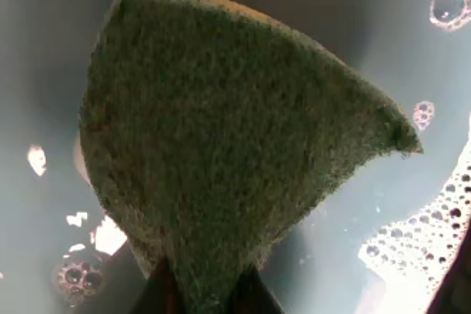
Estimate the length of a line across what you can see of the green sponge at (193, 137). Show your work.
Actual span ≈ 4.9 cm
Endpoints: (96, 46), (289, 228)
Span in pixels = √((289 − 96)² + (228 − 46)²) = 265 px
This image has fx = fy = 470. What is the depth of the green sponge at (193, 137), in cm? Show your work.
Distance from the camera = focal length × actual span / span in pixels = 470 × 4.9 / 265 = 8.7 cm
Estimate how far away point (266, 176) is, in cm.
8.3
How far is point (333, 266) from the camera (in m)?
0.13
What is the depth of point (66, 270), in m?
0.12
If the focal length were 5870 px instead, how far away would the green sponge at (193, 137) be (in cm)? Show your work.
Distance from the camera = focal length × actual span / span in pixels = 5870 × 4.9 / 265 = 108.5 cm
